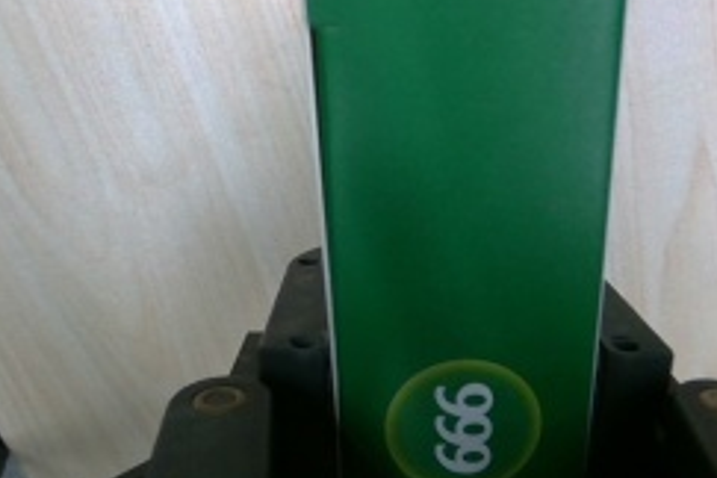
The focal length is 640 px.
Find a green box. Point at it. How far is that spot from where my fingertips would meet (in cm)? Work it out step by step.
Where the fingertips would meet: at (429, 307), depth ≈ 11.2 cm
Green box: at (464, 39), depth ≈ 5.9 cm
Ahead = object depth − fingertip depth = 5.9 − 11.2 = -5.3 cm
Right of the fingertips ≈ -0.1 cm
Down from the fingertips ≈ -2.9 cm
Total distance = √(ahead² + right² + down²) = √((-5.3)² + (-0.1)² + (-2.9)²) = 6.0 cm
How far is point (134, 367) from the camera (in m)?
0.22
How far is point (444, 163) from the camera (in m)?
0.06
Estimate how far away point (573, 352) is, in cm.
7.1
